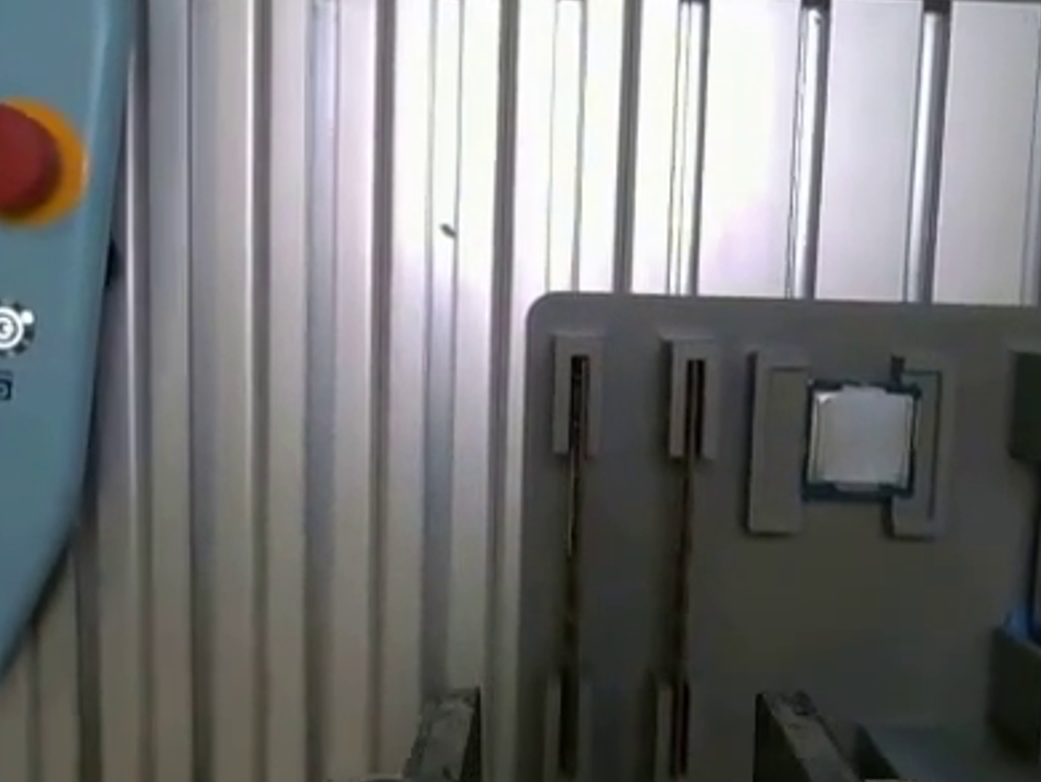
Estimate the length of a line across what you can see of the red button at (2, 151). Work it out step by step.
Physical size ≈ 2.9 cm
Edge pixels: (2, 105), (2, 212)
Size in the image = 212 - 105 = 107 px
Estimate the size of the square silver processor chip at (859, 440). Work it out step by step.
Physical size ≈ 3.5 cm
Edge pixels: (857, 492), (863, 386)
Size in the image = √((863 - 857)² + (492 - 386)²) = 106 px
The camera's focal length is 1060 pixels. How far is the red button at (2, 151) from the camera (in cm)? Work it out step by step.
Depth = focal length · physical size / size in the image = 1060 · 2.9 / 107 = 28.7 cm
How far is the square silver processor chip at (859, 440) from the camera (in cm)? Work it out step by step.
Depth = focal length · physical size / size in the image = 1060 · 3.5 / 106 = 35.0 cm
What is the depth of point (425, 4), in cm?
33.8
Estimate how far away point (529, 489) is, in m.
0.350
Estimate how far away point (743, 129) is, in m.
0.343
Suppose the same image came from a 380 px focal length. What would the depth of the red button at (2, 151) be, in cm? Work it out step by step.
Depth = focal length · physical size / size in the image = 380 · 2.9 / 107 = 10.3 cm
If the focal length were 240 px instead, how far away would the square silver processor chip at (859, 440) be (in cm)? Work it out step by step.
Depth = focal length · physical size / size in the image = 240 · 3.5 / 106 = 7.9 cm
